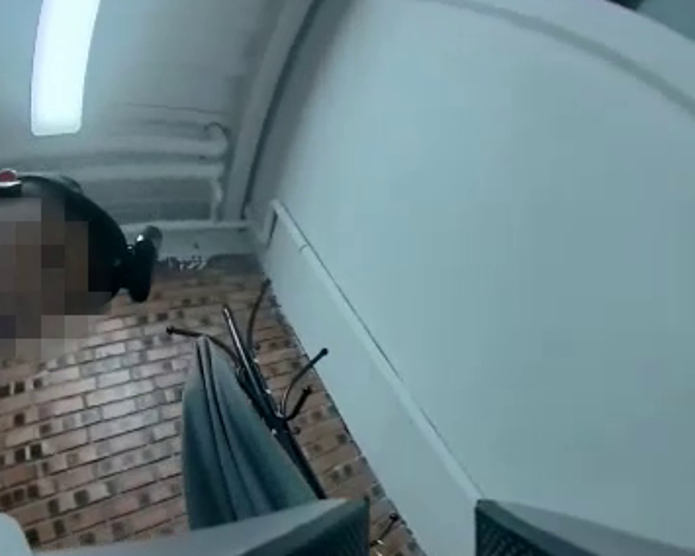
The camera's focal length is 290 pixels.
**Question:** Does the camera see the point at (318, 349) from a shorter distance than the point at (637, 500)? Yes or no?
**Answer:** No.

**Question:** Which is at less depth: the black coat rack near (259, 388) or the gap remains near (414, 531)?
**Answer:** The black coat rack.

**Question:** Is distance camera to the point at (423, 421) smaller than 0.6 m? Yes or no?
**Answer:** No.

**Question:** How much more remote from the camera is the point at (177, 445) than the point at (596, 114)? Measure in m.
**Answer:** 0.361 m.

